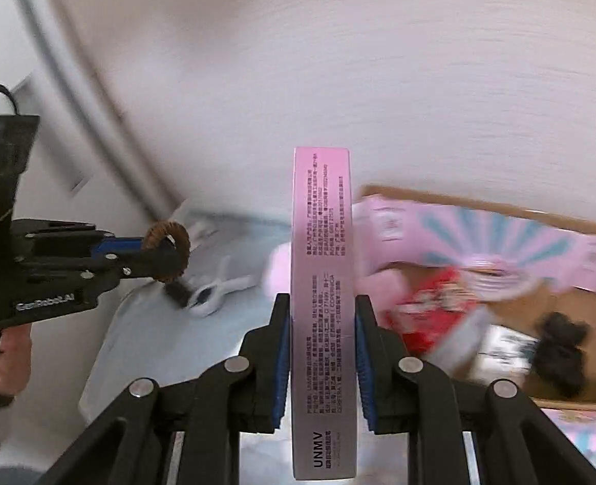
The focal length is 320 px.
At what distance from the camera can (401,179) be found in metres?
0.333

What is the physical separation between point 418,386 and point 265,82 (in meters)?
0.315

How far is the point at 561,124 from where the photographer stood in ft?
0.665

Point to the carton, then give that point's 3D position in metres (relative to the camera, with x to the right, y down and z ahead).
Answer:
(322, 309), at (0.008, 0.023, 0.106)

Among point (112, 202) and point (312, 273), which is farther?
point (112, 202)

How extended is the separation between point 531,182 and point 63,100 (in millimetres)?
627

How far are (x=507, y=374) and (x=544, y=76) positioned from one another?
0.303 meters

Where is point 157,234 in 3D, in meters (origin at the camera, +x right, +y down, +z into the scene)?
(-0.103, -0.005, 0.215)

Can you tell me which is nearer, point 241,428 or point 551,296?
point 241,428

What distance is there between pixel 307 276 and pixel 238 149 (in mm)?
314

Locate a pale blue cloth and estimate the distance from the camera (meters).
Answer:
(141, 336), 0.469 meters

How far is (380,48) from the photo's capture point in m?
0.232

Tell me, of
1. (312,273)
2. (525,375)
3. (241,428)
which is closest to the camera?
(241,428)

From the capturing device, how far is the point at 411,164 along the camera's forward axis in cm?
31.3

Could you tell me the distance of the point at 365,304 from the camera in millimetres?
105

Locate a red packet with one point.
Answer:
(428, 309)

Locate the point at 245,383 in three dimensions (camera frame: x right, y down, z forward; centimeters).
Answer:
(-1.4, 3.6, 7.4)

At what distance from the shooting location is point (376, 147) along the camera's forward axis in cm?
31.5

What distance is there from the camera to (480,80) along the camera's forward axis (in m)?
0.216

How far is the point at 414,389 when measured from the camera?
66mm
